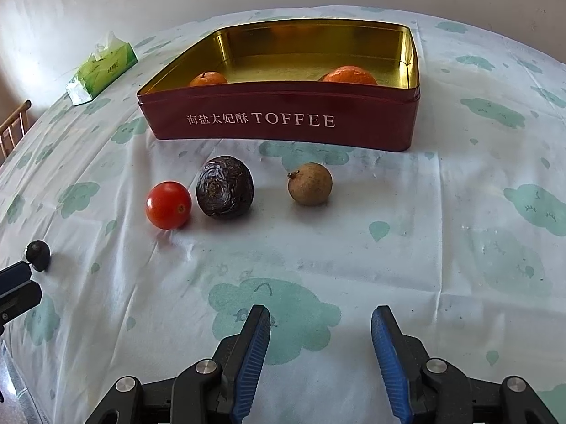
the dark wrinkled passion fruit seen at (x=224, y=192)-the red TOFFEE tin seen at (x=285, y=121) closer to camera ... dark wrinkled passion fruit
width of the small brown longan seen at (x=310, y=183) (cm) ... 2.6
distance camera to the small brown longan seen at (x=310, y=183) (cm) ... 15.4
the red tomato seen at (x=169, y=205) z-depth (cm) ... 15.2
